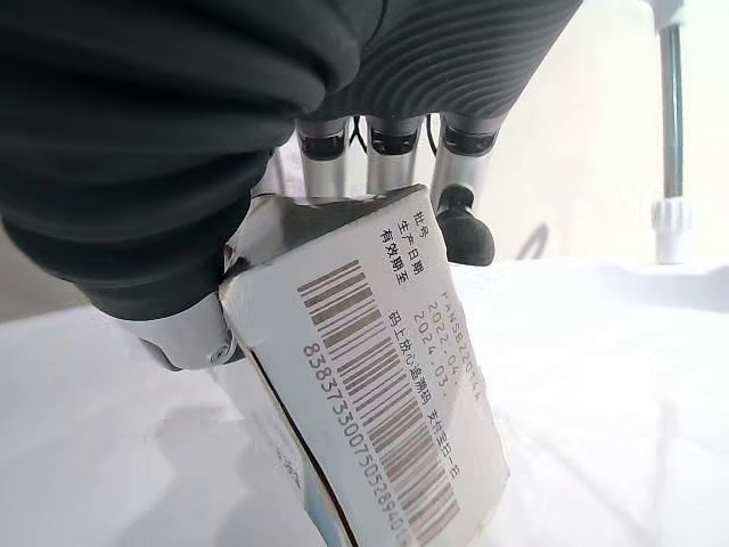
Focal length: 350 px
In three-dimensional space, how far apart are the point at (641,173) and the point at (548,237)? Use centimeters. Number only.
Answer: 15.6
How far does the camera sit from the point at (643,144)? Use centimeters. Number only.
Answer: 52.6
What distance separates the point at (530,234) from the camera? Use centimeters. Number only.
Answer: 58.7
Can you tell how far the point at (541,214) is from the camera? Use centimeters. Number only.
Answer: 57.8
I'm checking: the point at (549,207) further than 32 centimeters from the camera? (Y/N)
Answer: Y
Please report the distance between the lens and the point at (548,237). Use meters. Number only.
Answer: 0.581
